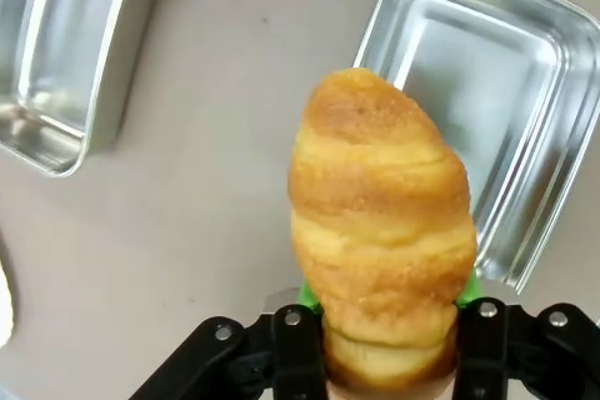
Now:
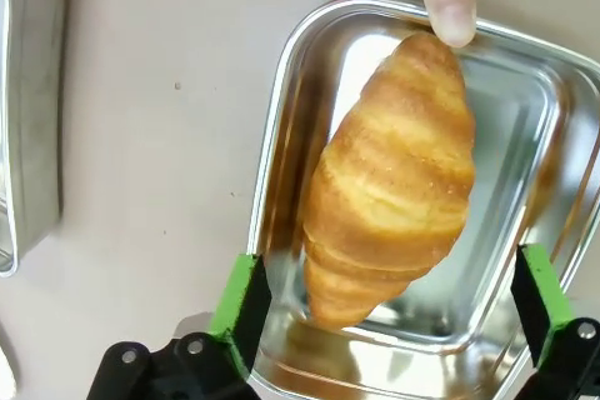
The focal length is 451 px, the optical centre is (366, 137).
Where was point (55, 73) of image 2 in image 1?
[150, 0]
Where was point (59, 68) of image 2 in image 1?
out of view
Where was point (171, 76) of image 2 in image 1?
[260, 14]
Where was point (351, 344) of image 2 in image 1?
hidden
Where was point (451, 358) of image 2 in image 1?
hidden
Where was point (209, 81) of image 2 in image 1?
[293, 20]
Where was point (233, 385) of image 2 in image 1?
on the gripper
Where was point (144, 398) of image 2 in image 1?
on the gripper
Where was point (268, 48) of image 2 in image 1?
out of view
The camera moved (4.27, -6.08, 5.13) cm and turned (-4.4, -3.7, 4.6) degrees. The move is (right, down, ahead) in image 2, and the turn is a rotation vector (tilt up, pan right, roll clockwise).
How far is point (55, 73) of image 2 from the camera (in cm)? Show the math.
Same point in image 1: (150, 0)
Lens distortion: too large to triangulate
Estimated depth ≈ 20.4 cm
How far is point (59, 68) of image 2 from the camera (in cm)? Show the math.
Same point in image 1: out of view, so can't triangulate
Estimated depth ≈ 20.8 cm
